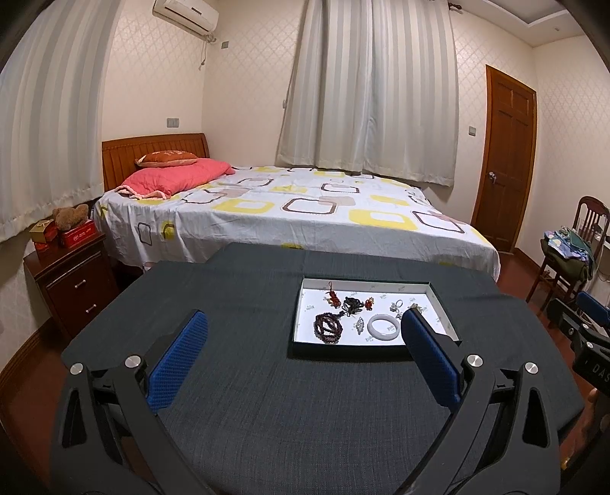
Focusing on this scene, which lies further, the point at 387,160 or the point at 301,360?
the point at 387,160

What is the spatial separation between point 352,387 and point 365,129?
2011 millimetres

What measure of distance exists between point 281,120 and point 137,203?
1.544 metres

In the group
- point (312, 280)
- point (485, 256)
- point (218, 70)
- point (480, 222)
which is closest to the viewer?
point (312, 280)

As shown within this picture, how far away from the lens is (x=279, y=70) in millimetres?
1770

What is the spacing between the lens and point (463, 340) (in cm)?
38.8

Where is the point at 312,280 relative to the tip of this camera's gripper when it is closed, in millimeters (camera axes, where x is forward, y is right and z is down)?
(419, 18, 44)

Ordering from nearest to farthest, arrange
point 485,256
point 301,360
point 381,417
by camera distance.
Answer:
point 381,417
point 301,360
point 485,256

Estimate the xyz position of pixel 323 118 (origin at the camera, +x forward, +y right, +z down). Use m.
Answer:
(1.826, 0.158, -1.105)

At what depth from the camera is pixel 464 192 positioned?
1926 mm

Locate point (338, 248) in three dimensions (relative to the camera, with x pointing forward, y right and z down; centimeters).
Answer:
(80.1, 11.3, 0.7)

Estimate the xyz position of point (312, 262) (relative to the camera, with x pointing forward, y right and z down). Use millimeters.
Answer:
(715, 22, 50)

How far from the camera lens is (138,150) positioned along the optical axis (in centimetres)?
128.4

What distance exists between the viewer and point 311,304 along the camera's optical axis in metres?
0.505

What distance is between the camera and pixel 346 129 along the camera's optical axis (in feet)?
6.097

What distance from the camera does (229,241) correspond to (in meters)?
0.857

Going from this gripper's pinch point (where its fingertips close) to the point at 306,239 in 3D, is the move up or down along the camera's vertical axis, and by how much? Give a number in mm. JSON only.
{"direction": "up", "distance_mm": 58}

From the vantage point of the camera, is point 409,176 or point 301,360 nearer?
point 301,360

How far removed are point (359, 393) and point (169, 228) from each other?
0.940 metres

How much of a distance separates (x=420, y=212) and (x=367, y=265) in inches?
21.04

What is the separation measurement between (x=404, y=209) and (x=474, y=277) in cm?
49.0

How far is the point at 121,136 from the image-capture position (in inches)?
45.11

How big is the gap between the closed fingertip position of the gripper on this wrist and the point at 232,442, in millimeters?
261

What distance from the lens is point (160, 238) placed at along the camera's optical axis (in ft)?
2.977

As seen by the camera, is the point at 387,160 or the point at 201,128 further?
the point at 201,128

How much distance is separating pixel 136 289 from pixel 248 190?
0.880 meters

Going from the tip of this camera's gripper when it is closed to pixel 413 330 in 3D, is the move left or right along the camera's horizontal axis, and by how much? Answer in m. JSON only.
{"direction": "right", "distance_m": 0.052}
